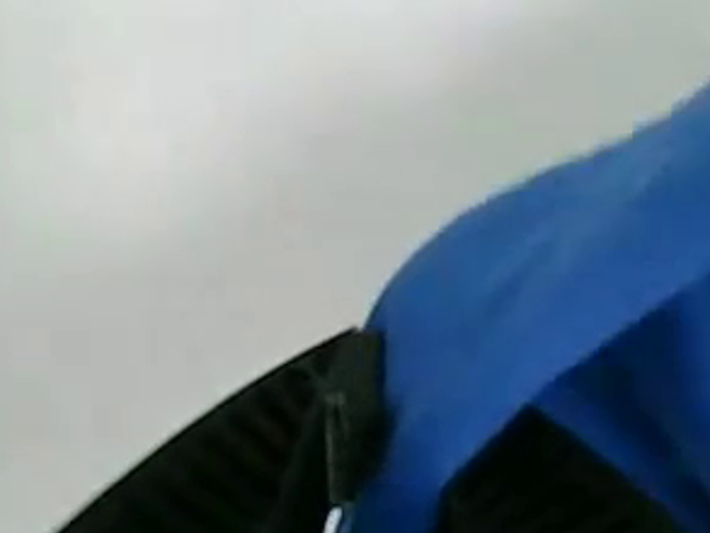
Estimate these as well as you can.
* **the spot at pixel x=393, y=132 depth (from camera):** 18 cm
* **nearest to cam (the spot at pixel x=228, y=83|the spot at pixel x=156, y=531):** the spot at pixel x=156, y=531
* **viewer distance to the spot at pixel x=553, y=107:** 17 cm
